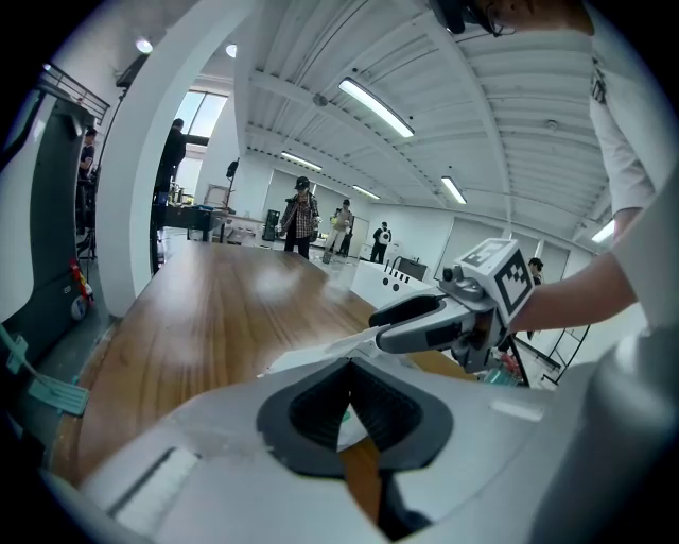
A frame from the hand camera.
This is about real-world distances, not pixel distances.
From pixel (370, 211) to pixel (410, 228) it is 1.35 m.
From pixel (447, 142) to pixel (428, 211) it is 2.58 m.
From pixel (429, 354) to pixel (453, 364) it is 0.07 m.
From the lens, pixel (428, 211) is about 4.26 m away.
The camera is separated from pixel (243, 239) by 3.95 m.
